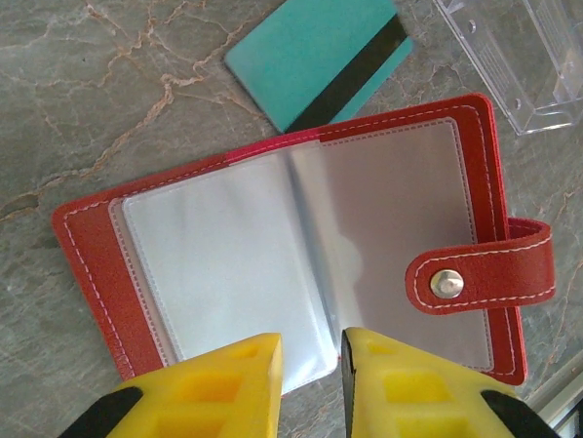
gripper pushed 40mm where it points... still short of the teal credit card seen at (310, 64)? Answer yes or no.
yes
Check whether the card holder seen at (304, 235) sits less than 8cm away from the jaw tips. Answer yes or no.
yes
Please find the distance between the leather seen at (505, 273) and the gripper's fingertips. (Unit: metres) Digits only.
0.060
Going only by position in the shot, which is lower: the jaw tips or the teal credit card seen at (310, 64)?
the jaw tips
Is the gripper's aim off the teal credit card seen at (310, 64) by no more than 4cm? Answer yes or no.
no
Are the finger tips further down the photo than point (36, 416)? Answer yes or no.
no
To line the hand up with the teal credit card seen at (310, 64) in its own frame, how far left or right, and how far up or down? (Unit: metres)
0.001 to the left; 0.056 up
